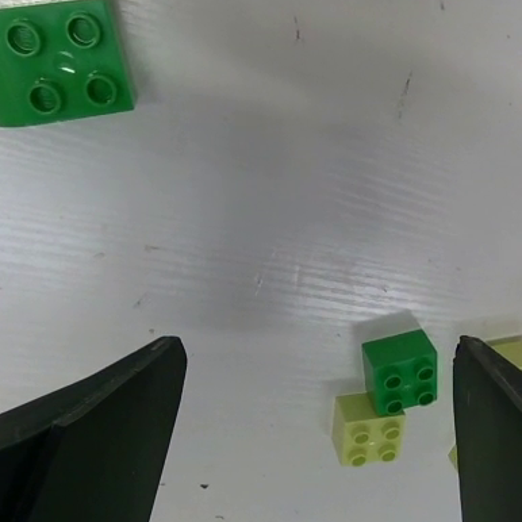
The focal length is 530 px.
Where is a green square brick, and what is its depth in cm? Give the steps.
Position in the image: (398, 361)
Opposite edges: (393, 337), (409, 405)
Span in pixels = √((409 − 393)² + (405 − 337)²) = 70 px
Real span ≈ 3.4 cm
Distance = focal length × real span ÷ span in pixels = 530 × 3.4 ÷ 70 = 25.7 cm
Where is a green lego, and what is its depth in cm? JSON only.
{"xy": [43, 64], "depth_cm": 15.0}
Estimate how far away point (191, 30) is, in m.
0.17
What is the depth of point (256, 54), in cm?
18.0
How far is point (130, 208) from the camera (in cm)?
19.8
